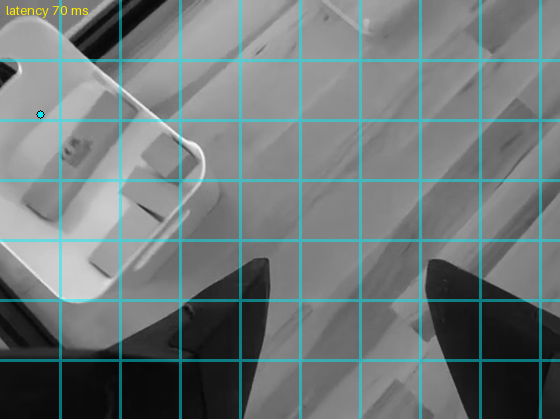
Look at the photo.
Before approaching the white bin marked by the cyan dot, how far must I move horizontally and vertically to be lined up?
left by 26.9 centimetres, then up by 2.3 centimetres
